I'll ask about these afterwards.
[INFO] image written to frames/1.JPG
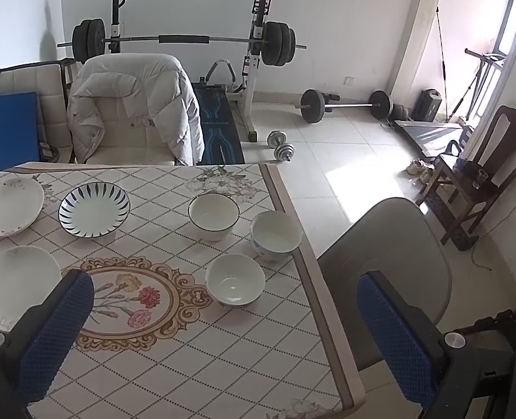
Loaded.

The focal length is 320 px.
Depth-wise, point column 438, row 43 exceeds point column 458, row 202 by 44 centimeters.
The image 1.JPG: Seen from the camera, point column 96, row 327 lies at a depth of 52 centimeters.
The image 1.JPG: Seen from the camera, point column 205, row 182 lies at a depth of 85 centimeters.
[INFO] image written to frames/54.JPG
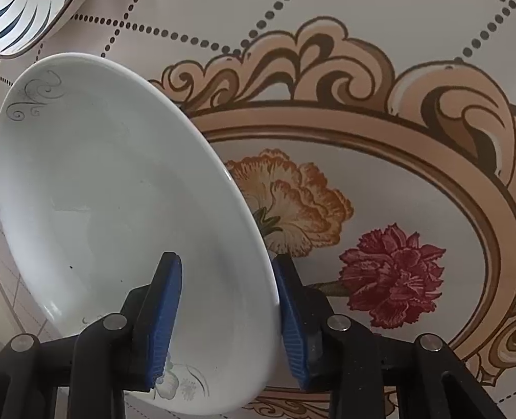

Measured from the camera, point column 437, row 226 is 10 centimeters away.
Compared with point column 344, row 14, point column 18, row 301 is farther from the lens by 23 centimeters.
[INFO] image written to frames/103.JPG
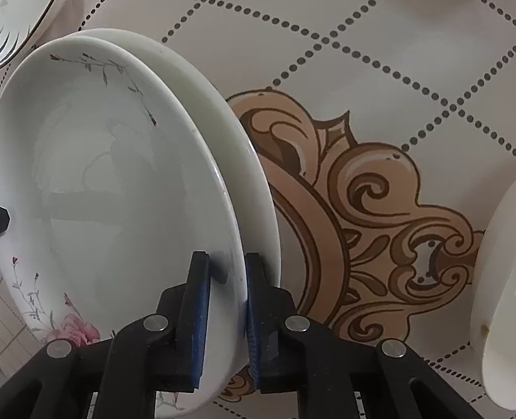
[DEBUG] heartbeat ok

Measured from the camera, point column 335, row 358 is 7 centimeters away.
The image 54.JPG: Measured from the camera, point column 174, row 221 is 14 centimeters away.
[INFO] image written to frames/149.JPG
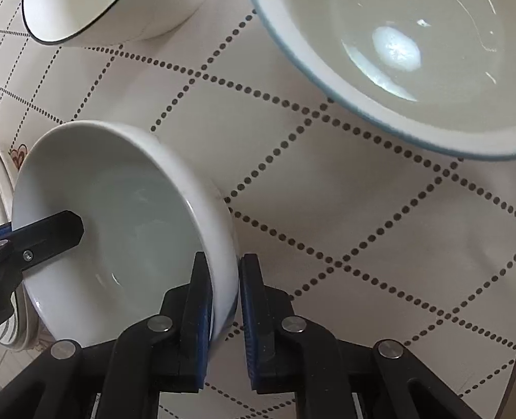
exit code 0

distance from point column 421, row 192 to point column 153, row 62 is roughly 15 centimeters
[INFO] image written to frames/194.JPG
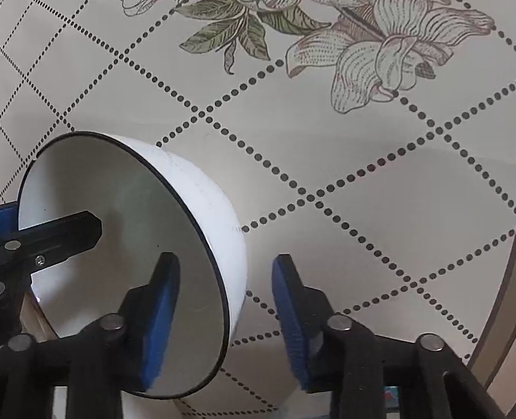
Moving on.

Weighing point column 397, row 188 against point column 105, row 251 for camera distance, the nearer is point column 397, row 188.
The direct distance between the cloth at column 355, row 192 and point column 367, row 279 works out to 4 centimeters.
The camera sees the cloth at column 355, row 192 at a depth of 13 centimeters.
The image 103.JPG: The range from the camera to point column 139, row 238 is 15 centimeters.
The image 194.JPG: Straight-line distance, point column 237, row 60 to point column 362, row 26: 6 centimeters.
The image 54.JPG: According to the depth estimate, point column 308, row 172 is 12 centimeters from the camera.
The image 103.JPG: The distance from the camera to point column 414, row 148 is 12 centimeters.
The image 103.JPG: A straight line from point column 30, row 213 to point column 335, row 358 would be 20 centimeters long.
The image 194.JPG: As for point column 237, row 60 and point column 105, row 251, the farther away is point column 105, row 251.
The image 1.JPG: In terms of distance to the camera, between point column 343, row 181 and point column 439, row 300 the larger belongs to point column 343, row 181.
